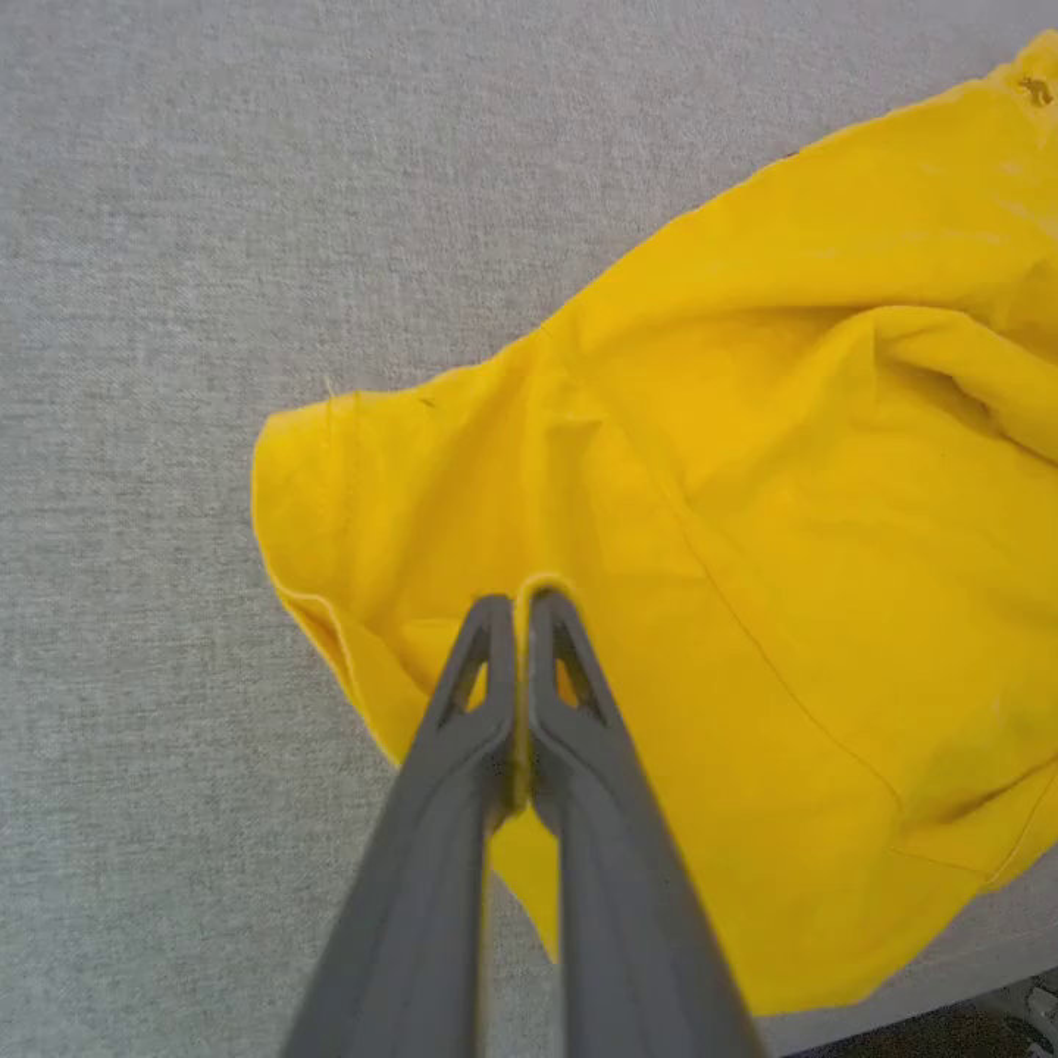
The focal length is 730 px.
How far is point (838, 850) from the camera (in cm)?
16.5
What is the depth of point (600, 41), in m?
0.237
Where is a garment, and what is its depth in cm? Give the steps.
Location: (905, 487)
Edge pixels: (695, 211), (1026, 868)
Apparent size = √((1026 - 695)² + (868 - 211)²) = 736 px
Actual size ≈ 19.2 cm
Depth = focal length × actual size / apparent size = 730 × 19.2 / 736 = 19.0 cm
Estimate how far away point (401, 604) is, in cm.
14.7
